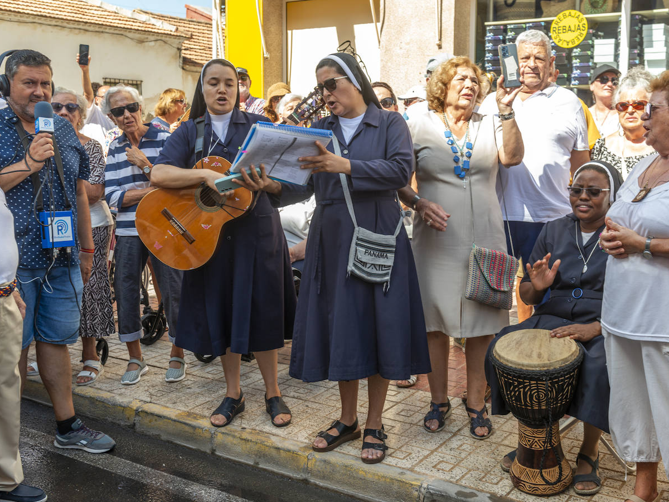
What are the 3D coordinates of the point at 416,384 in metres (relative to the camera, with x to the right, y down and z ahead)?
(0.66, 1.07, 5.74)

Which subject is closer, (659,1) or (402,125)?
(402,125)

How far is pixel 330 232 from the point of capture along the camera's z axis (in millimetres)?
4354

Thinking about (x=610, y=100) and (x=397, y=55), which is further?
(x=397, y=55)

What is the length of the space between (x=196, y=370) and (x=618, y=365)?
3.80 meters

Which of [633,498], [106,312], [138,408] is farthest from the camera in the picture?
[106,312]

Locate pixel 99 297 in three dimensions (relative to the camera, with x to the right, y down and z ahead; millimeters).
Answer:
(-2058, 403, 6336)

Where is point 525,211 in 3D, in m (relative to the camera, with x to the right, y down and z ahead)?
(1.40, -0.29, 5.23)

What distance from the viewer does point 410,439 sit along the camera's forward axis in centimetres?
462

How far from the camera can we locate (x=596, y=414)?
3.80 m

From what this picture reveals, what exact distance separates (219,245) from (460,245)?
63.9 inches

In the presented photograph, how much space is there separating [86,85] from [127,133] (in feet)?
12.9

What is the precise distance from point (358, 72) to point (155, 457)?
9.37ft

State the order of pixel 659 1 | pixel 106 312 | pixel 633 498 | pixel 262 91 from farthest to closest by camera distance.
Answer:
pixel 262 91
pixel 659 1
pixel 106 312
pixel 633 498

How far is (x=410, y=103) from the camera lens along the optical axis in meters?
8.48

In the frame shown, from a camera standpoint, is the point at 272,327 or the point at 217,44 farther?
the point at 217,44

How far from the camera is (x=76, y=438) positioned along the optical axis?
484 centimetres

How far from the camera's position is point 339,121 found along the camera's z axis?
4403 mm

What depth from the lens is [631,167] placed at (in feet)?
16.3

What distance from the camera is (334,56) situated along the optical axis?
424cm

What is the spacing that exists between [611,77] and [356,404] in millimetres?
4650

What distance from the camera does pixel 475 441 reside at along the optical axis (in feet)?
15.0

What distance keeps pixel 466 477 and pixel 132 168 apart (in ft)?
12.1
